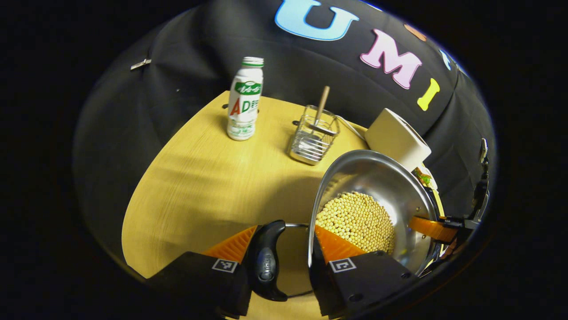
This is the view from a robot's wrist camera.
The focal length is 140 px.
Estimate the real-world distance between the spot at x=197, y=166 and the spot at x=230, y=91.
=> 16.0 cm
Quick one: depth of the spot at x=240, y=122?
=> 25.3 cm
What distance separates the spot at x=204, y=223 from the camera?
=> 16.3 cm
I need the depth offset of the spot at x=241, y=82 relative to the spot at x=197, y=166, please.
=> -3.0 cm
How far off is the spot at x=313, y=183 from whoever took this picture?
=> 27.6 cm
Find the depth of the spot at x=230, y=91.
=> 20.8 cm
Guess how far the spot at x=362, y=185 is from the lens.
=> 22.6 cm
